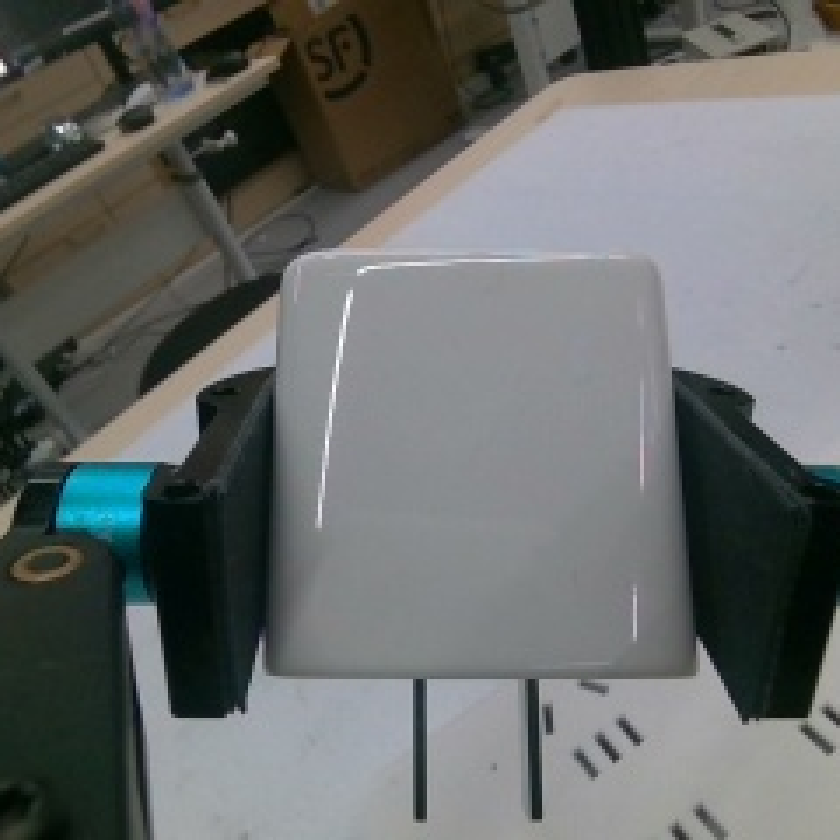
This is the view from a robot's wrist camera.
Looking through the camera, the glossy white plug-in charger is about 8.7 cm away.
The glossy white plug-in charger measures 4.8 cm across.
